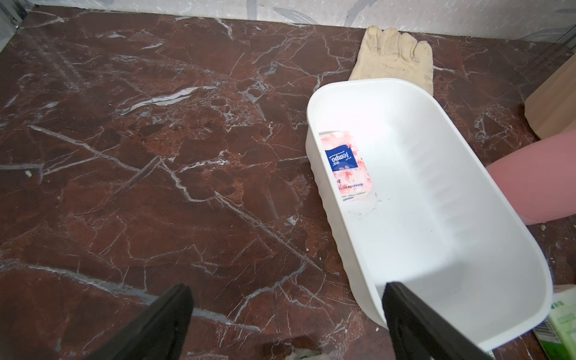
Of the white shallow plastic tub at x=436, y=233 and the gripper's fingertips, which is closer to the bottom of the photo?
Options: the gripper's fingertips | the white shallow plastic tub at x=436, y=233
the gripper's fingertips
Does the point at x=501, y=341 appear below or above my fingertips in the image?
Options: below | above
below
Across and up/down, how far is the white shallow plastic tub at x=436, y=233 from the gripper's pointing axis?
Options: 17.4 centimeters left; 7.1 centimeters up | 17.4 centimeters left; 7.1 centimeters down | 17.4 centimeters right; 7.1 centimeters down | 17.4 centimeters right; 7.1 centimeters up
17.4 centimeters right; 7.1 centimeters down
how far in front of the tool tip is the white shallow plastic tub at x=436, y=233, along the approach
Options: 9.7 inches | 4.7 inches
4.7 inches
